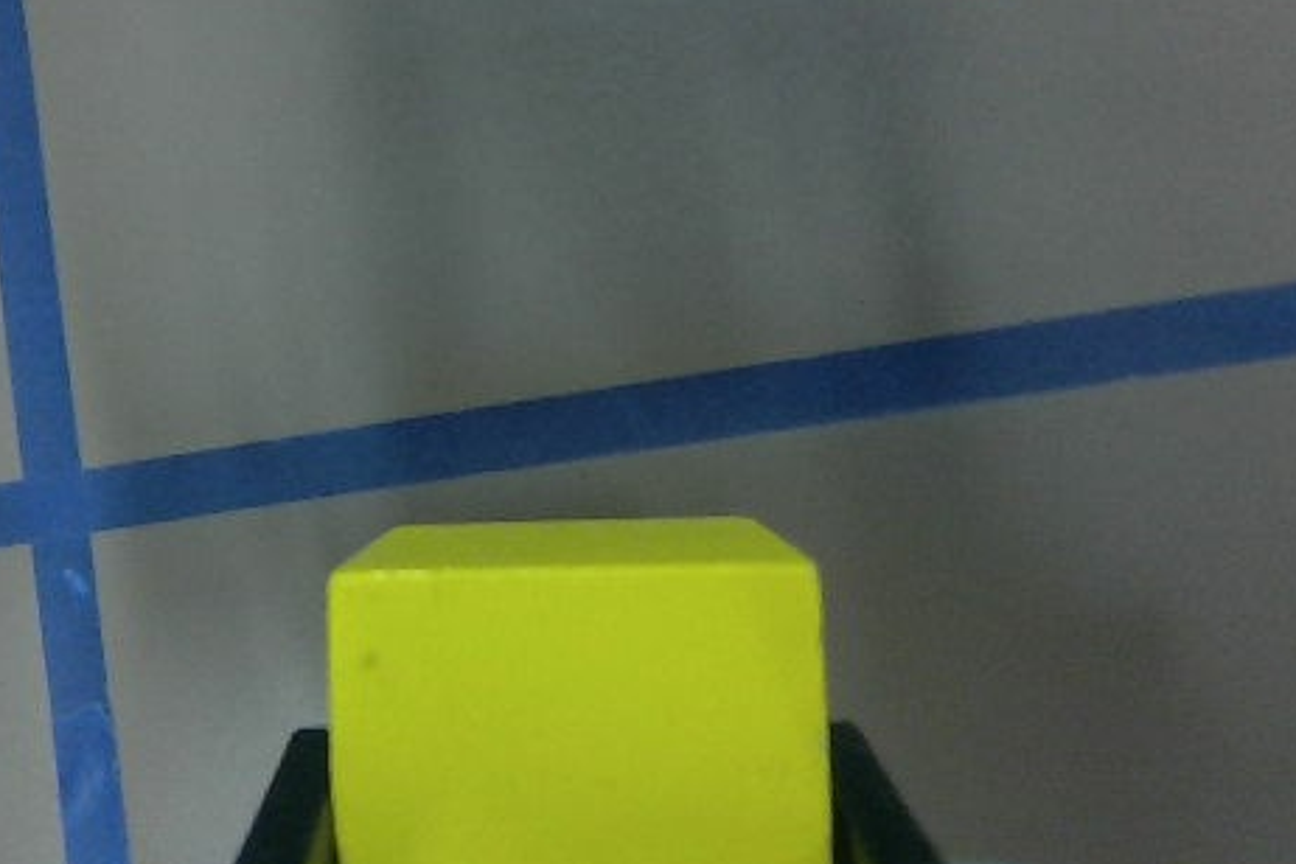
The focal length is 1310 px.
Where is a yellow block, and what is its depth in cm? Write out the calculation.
Position in the image: (582, 708)
Endpoints: (332, 766), (826, 756)
Span in the image = sqrt((826 - 332)**2 + (766 - 756)**2) = 494 px
True span ~ 5.2 cm
Distance from the camera = focal length * true span / span in the image = 1310 * 5.2 / 494 = 13.8 cm
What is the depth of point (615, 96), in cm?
20.9
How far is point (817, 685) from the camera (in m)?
0.137
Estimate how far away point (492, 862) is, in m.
0.138
